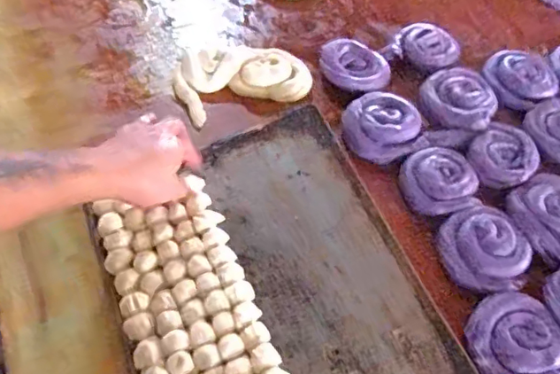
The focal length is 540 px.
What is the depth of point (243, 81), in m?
0.786
